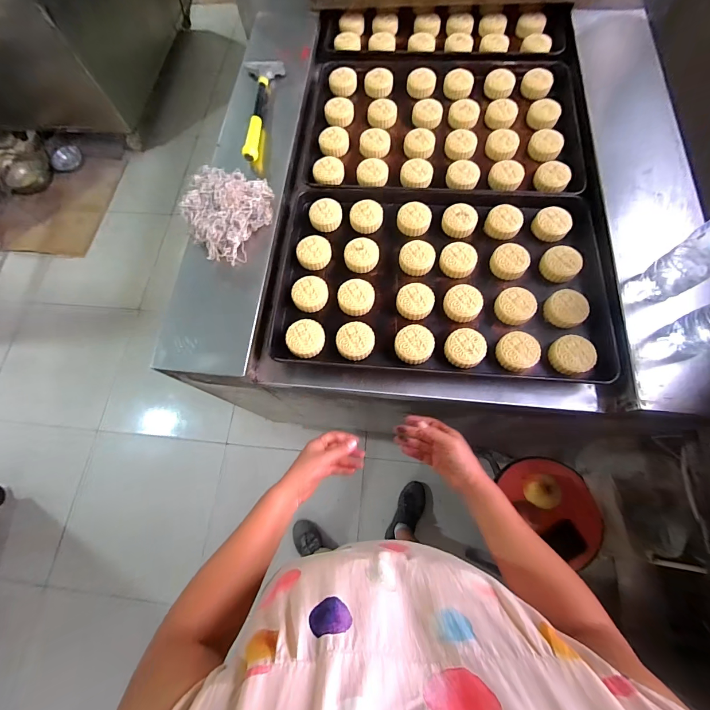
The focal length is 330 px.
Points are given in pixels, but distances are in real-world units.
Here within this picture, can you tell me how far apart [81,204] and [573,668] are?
8.603ft

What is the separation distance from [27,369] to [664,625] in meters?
2.75

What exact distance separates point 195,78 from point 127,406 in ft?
6.95

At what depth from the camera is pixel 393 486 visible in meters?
1.35

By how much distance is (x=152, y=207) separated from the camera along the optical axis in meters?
1.69

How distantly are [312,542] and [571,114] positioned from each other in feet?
4.86

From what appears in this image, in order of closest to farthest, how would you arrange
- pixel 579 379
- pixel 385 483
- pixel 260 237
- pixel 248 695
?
1. pixel 248 695
2. pixel 579 379
3. pixel 260 237
4. pixel 385 483

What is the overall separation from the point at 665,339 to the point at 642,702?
0.54 meters

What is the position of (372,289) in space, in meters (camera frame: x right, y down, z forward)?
(0.033, -0.123, 0.619)

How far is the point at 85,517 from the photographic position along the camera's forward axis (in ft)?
4.62

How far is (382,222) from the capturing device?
0.70 m

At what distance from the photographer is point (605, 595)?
3.981 ft

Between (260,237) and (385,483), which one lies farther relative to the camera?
(385,483)

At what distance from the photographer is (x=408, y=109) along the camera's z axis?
0.80 meters

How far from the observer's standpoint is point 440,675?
23.6 centimetres

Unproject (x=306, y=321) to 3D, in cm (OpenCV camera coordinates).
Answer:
(-8.9, -6.1, 59.9)

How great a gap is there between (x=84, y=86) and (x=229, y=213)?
2.00 meters

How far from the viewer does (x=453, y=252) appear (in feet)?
2.08

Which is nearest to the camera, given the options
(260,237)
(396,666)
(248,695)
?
(248,695)

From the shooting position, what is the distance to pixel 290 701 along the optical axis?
19.6 cm

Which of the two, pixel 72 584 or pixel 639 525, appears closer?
pixel 639 525

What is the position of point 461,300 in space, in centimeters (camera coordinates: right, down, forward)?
(19.3, -10.0, 59.6)

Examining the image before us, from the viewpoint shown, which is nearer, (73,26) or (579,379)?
(579,379)
